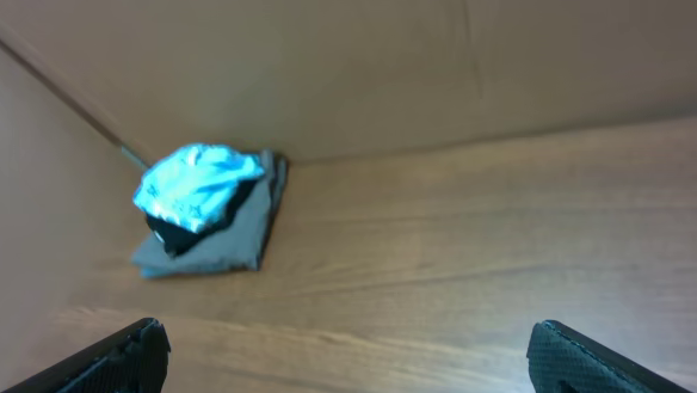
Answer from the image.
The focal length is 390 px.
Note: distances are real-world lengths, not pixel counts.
The direct distance between point column 34, row 227 and point column 631, row 235 works out to 1125 millimeters.
Along the viewing axis, point column 34, row 227 lies beyond point column 642, row 343 by 430 millimeters.
Between point column 546, row 153 and point column 411, row 145, the one that lies farther from the camera is point column 411, row 145.
The range offset of point column 6, row 117 beyond point column 631, row 235 is 312 millimeters.
Looking through the camera, point column 448, row 65 is about 590 millimeters away.
Measured in 3D, the distance from point column 448, row 65 to point column 411, row 145 is 194 millimeters.
